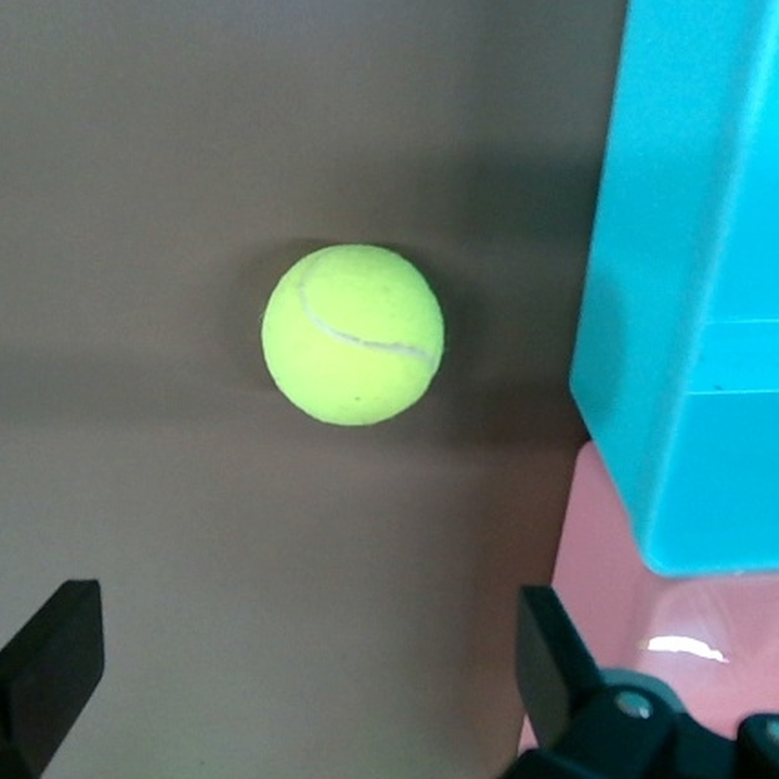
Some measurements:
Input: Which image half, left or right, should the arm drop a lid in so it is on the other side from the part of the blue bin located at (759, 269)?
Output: left
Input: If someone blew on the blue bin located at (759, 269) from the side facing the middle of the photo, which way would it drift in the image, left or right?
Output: right
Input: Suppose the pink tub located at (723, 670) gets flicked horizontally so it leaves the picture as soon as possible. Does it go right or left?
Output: right
